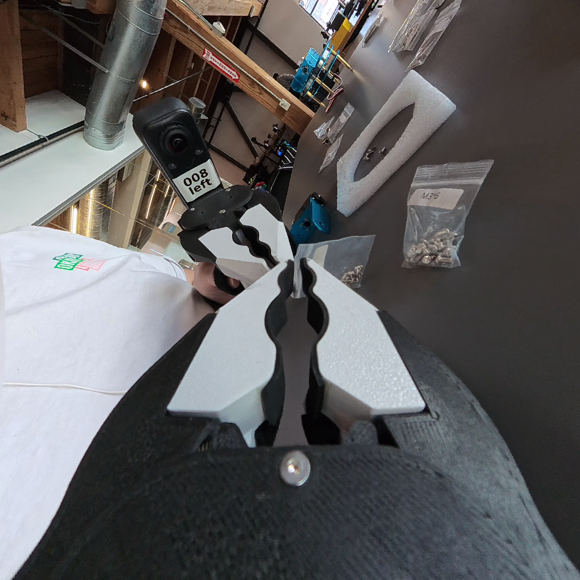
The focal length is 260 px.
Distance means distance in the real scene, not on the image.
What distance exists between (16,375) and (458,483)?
29.0cm

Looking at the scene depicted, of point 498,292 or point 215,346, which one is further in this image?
point 498,292

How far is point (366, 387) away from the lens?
6.9 cm

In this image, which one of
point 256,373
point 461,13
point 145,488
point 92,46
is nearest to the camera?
point 145,488

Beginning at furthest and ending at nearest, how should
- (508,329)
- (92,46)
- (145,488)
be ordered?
(92,46), (508,329), (145,488)

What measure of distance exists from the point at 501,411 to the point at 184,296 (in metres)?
0.299

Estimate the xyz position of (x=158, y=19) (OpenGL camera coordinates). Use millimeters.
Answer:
(-1201, 2489, -2405)

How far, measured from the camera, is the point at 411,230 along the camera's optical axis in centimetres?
14.6

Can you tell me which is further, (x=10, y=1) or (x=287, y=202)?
(x=10, y=1)

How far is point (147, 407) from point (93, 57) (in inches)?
171.92

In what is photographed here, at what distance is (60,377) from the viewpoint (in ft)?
0.733

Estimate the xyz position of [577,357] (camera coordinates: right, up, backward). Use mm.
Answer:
(87, -20, -77)

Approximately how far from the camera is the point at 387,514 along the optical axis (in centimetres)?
4.5

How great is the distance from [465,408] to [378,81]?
47.1 centimetres

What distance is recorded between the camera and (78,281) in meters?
0.272

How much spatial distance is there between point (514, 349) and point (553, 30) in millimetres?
182

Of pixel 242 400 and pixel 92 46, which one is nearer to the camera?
pixel 242 400

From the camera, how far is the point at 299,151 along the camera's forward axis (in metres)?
0.732

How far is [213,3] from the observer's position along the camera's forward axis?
432.4 cm

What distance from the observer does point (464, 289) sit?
0.390ft

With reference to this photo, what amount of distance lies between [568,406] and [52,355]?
31.8 cm

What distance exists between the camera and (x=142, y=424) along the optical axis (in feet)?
0.208

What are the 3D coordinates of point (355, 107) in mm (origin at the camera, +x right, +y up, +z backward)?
(109, 301, -424)
